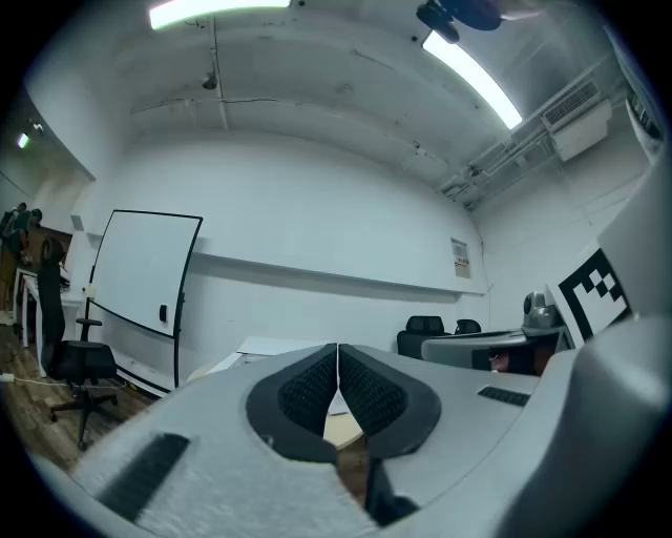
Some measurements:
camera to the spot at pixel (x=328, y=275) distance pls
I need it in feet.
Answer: 4.4 feet
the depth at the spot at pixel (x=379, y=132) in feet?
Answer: 4.6 feet
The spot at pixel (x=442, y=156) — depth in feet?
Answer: 5.2 feet
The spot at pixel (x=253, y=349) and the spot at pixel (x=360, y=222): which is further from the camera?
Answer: the spot at pixel (x=360, y=222)
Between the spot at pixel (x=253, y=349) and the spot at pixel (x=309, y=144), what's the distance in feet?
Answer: 6.7 feet
